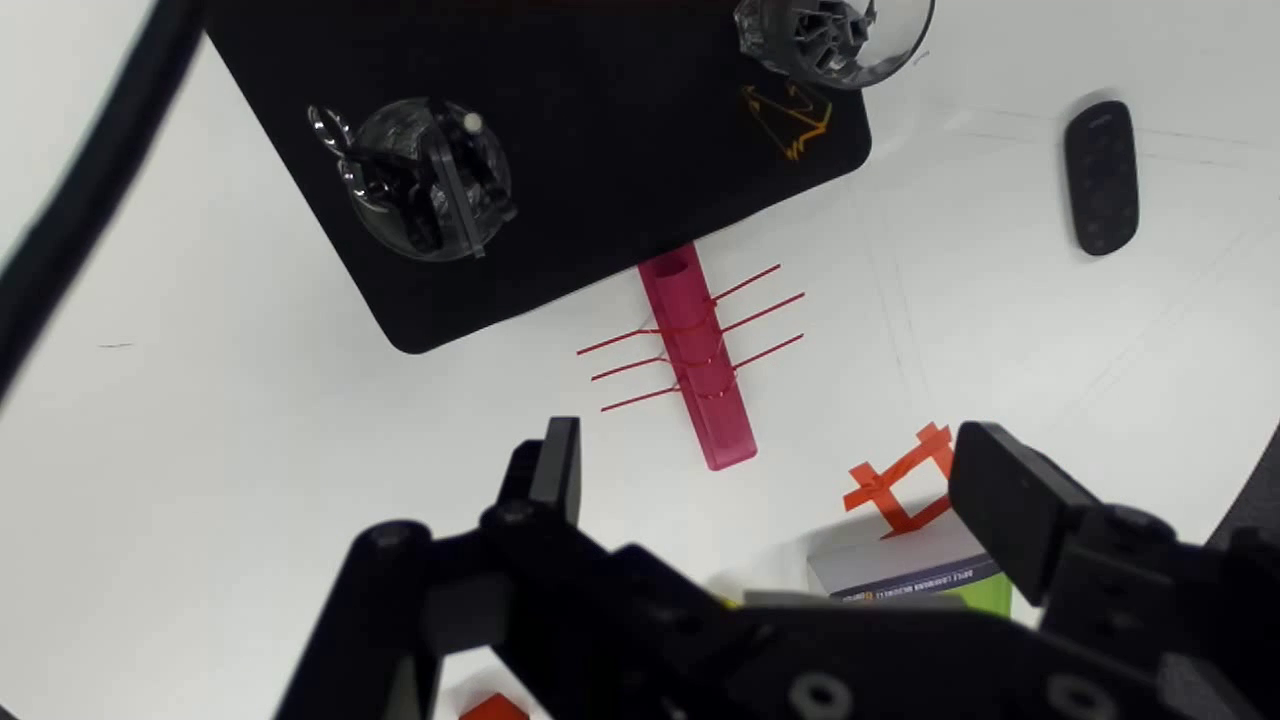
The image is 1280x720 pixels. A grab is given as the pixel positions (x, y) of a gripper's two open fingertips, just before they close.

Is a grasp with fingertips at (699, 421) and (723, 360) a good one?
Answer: No

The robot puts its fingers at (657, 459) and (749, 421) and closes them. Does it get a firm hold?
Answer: No

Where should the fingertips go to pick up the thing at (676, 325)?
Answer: [[669, 394], [749, 377]]

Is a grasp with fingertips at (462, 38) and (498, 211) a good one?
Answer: No

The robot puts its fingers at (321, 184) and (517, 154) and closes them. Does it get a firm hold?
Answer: Yes

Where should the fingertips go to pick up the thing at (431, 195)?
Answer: [[334, 207], [514, 158]]

